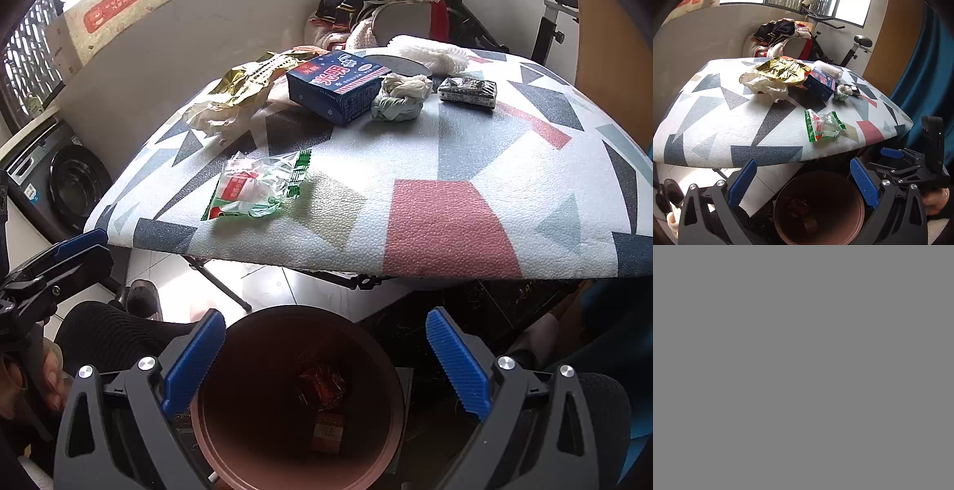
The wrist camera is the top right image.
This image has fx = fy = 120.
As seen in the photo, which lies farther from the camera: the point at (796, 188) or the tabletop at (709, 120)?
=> The point at (796, 188) sits farther back.
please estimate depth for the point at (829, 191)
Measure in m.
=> I'd say 0.366m.
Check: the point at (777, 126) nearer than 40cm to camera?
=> yep
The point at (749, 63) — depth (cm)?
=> Around 43.6cm.
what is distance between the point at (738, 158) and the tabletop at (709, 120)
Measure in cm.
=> My estimate is 11.2cm.
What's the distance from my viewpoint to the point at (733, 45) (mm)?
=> About 822mm.
